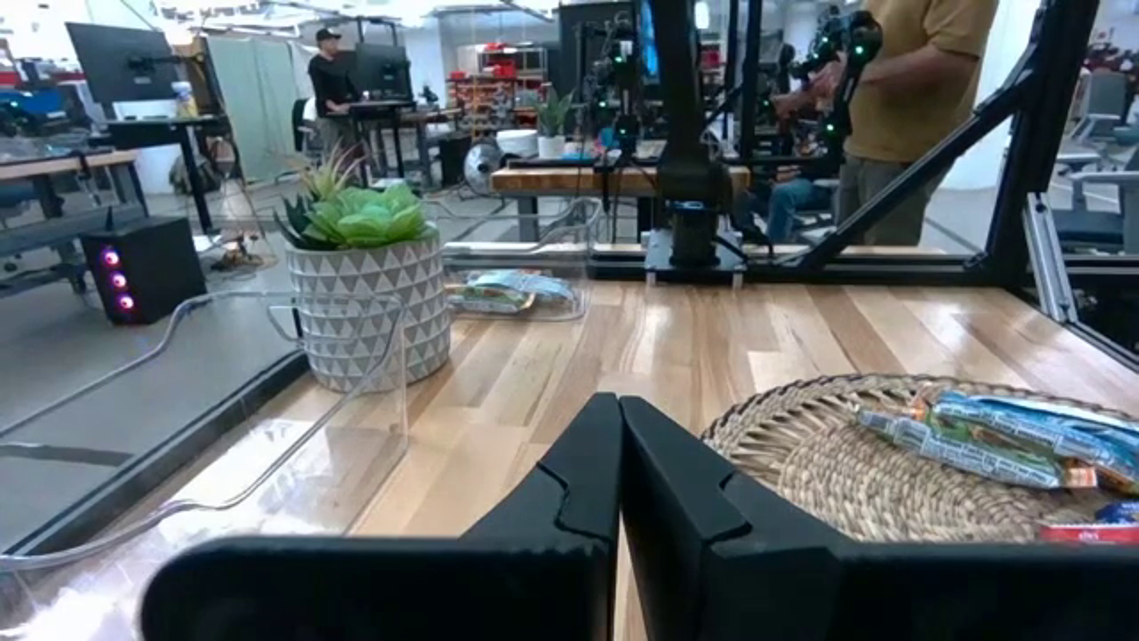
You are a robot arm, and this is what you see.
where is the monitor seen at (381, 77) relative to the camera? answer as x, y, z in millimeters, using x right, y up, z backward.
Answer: (-1617, 2097, -4843)
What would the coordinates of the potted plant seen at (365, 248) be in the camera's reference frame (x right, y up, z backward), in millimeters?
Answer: (-169, 63, -469)
